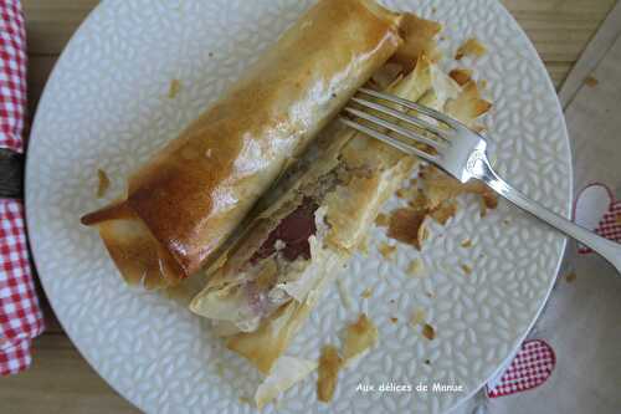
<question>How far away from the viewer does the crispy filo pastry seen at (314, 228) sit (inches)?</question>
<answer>It's roughly 13.4 inches from the lens.</answer>
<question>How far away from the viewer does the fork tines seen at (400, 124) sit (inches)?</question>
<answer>It's roughly 14.0 inches from the lens.</answer>
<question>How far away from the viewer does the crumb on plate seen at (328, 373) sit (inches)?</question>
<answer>It's roughly 13.9 inches from the lens.</answer>
